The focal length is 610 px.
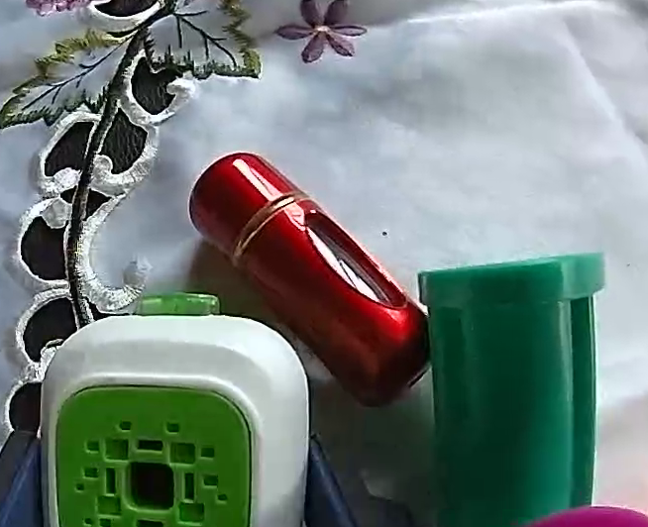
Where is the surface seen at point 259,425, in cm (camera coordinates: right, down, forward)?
(-1.0, 2.7, 9.8)

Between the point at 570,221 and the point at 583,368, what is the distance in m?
0.070

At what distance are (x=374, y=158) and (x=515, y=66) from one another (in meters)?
0.065

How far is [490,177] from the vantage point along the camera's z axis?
17.5 centimetres

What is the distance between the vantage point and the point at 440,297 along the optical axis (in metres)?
0.115

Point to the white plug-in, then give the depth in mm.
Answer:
(171, 453), 96 mm

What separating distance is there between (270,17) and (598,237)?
0.130 meters

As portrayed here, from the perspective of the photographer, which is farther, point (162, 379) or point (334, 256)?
point (334, 256)

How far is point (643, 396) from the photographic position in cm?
14.5

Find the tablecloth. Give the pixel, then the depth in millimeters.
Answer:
(484, 66), 194 millimeters

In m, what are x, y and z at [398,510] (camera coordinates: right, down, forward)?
(0.014, 0.040, 0.095)

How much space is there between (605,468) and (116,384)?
11.9cm

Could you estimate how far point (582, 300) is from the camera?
0.110 m

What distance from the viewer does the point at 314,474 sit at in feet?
0.344

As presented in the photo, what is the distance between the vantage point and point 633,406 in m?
0.144

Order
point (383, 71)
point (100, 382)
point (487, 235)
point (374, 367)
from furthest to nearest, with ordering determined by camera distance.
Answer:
1. point (383, 71)
2. point (487, 235)
3. point (374, 367)
4. point (100, 382)

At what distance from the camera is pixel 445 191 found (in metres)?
0.173

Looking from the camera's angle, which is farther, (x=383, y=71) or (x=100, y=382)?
(x=383, y=71)

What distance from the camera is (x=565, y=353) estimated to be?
0.358ft
